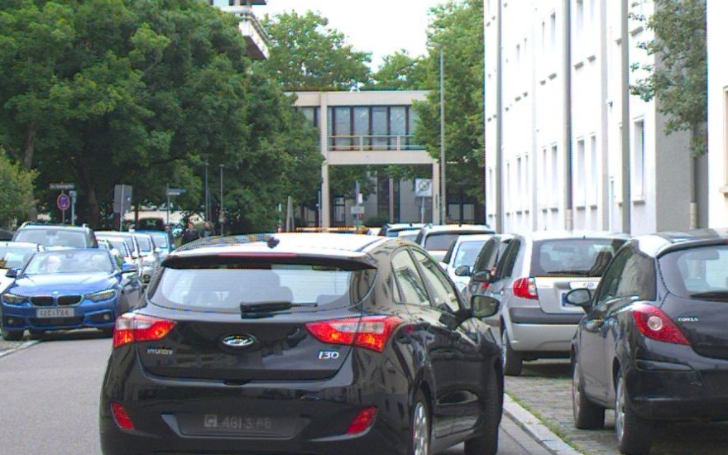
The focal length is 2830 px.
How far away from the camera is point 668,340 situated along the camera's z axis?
17963 millimetres

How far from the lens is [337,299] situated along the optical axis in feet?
50.3

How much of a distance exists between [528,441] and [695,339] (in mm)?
1974

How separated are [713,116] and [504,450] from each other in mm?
28793

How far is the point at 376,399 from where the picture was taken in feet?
49.4

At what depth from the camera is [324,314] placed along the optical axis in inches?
597

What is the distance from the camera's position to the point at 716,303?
18.4 metres

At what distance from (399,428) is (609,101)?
154 feet

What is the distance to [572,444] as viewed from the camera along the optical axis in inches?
770

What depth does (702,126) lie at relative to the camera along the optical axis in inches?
1943

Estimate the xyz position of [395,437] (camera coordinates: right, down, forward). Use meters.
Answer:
(0.16, 1.10, 14.99)

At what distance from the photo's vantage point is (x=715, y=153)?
1946 inches

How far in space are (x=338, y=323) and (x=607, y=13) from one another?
48.7 m

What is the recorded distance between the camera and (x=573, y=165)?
67.6 m

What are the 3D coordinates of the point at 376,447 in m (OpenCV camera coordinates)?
(0.07, 1.16, 15.07)

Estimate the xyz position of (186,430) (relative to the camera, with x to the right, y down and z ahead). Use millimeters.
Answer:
(-946, 1079, 15110)

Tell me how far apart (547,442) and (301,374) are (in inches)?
202
